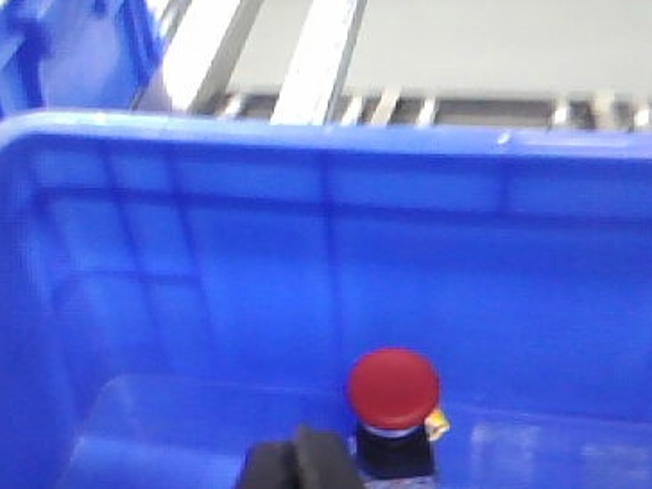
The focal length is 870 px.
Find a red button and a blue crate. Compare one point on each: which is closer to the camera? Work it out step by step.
Red button: pixel (394, 382), depth ≈ 34.4 cm
Blue crate: pixel (124, 300), depth ≈ 41.2 cm
Comparison: 34.4 < 41.2
Closer to the camera: red button
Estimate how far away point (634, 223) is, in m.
0.320
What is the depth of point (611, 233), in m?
0.326
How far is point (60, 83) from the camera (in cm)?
51.7
